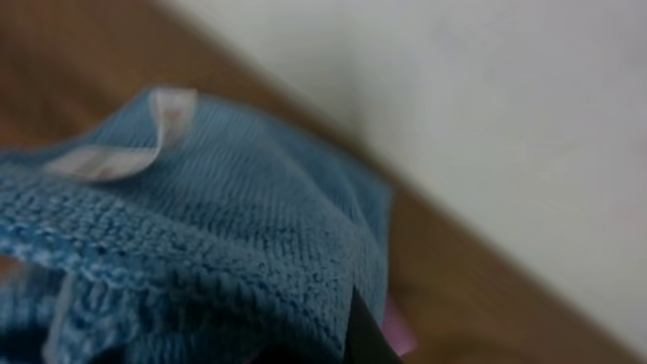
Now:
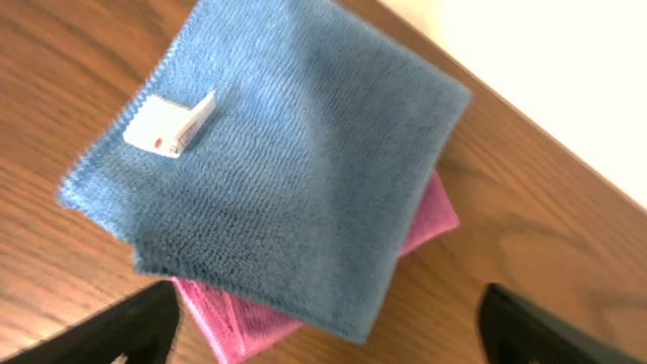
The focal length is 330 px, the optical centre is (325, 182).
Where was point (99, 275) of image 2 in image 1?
out of view
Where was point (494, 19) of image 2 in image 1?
[435, 136]
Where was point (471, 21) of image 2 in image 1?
[414, 137]
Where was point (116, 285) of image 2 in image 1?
out of view
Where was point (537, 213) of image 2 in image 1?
[491, 325]
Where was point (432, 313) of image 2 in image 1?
out of view
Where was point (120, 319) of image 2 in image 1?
on the gripper
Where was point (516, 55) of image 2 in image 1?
[457, 168]
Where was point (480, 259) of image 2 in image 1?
out of view
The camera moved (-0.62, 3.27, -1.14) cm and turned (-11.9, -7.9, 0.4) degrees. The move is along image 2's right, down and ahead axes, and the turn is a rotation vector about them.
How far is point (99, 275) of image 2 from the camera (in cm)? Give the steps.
Same point in image 1: out of view, so can't triangulate
Depth by eye ≈ 16.4 cm
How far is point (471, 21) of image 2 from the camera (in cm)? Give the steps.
Same point in image 1: (414, 137)
Lens distortion: small
Without the rotation = (414, 137) rotated by (11.9, 7.9, -0.4) degrees = (471, 59)
Shift in y = 59 - 21 = 38 px
Pixels from centre = 59 - 182 = -123 px
Depth = (focal length × move down - pixels from centre × move ahead) / shift = (330 × 3.27 - (-123) × (-1.14)) / 38 = (1079.1 - 140.22) / 38 = 938.88 / 38 = 24.7 cm
